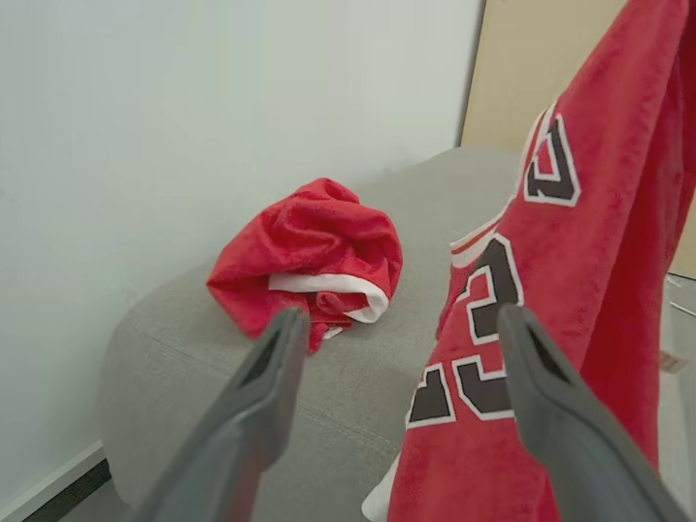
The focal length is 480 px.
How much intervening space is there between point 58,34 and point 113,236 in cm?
22.0

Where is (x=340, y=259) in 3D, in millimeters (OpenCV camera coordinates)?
(-6, -1, 439)

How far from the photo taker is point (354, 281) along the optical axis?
0.411m

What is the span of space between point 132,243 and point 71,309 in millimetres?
106

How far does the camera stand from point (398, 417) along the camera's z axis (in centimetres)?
36.6

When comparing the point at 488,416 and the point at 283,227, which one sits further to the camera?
the point at 283,227

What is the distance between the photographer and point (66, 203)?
1.742ft

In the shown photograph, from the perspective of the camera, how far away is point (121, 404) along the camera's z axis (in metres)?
0.472

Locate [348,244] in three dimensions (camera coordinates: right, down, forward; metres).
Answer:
(0.002, -0.016, 0.446)

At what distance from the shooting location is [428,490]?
0.220 m

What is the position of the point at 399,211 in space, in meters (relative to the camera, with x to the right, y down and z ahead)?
(0.074, -0.070, 0.668)

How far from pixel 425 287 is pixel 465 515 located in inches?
12.27

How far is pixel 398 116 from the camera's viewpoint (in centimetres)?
117.3

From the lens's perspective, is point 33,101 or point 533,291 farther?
point 33,101

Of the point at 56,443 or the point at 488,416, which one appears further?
the point at 56,443

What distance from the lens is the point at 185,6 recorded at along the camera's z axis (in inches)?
23.20

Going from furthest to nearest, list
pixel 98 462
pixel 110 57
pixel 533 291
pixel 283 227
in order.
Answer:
pixel 98 462, pixel 110 57, pixel 283 227, pixel 533 291

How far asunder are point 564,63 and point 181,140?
109.1 centimetres

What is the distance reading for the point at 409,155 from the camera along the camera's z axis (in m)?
1.316

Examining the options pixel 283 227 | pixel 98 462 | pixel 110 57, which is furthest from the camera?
pixel 98 462

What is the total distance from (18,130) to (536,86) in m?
1.257

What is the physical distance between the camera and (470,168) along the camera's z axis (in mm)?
906

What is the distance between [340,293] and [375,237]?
6.0cm
